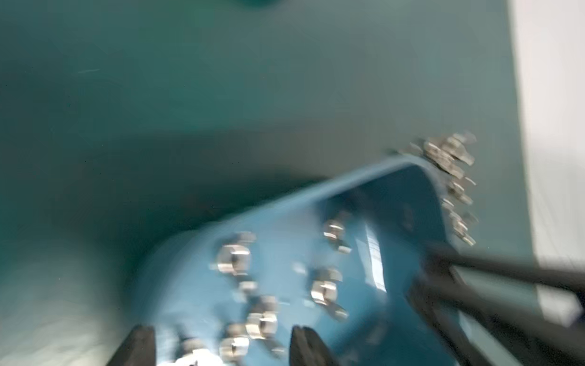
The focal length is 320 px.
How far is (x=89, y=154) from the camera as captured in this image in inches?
5.94

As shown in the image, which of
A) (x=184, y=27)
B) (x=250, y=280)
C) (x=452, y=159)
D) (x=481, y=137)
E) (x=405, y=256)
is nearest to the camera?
(x=184, y=27)

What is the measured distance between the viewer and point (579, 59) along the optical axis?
62.0 centimetres

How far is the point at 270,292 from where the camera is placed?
9.06 inches

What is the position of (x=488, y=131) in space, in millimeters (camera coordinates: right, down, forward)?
(273, -72, 527)

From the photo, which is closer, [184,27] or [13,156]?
[13,156]

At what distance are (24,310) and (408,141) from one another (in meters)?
0.359

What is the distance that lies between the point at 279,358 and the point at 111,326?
123 millimetres

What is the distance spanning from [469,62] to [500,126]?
118mm

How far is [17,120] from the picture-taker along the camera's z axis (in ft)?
0.422

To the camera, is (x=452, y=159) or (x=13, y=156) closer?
(x=13, y=156)

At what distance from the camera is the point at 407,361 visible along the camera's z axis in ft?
0.929

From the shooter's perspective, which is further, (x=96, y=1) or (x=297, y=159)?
(x=297, y=159)

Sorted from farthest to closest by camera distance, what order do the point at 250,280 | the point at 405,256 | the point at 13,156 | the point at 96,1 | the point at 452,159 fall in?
the point at 452,159 > the point at 405,256 > the point at 250,280 > the point at 96,1 > the point at 13,156

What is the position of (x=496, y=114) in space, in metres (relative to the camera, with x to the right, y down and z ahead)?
(0.297, -0.099, 0.553)

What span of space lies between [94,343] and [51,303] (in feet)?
0.098

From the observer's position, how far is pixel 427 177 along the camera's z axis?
0.886 feet

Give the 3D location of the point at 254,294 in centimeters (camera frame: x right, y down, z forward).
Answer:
(-2.8, 7.1, 22.1)

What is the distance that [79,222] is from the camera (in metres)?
0.146

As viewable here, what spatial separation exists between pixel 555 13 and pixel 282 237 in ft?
2.183

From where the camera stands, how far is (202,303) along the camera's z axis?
0.193 metres

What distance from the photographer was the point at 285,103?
0.251 metres

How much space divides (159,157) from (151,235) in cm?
4.3
